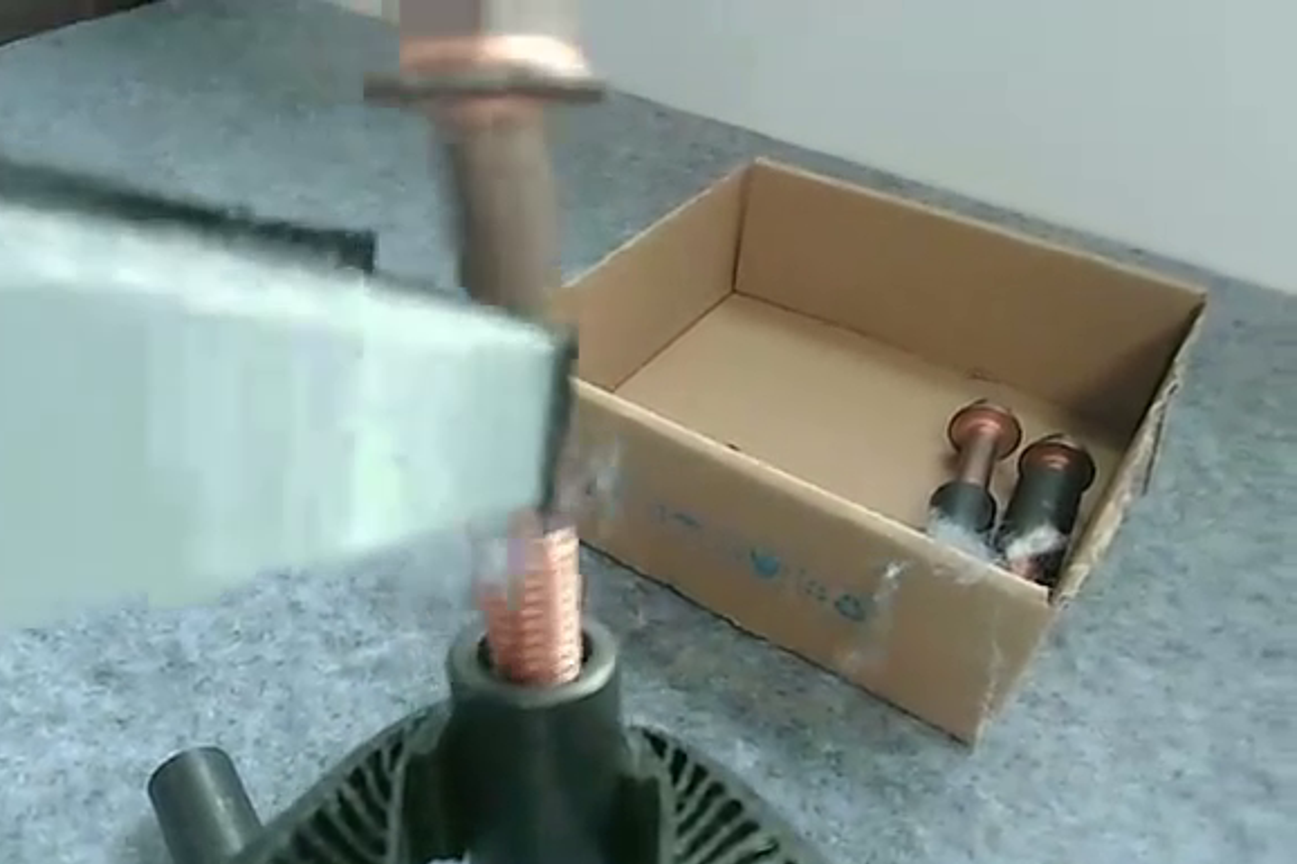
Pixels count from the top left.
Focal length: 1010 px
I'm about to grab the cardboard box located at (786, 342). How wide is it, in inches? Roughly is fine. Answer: Just about 6 inches.
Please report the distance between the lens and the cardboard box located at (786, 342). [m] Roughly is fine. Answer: Around 0.36 metres.
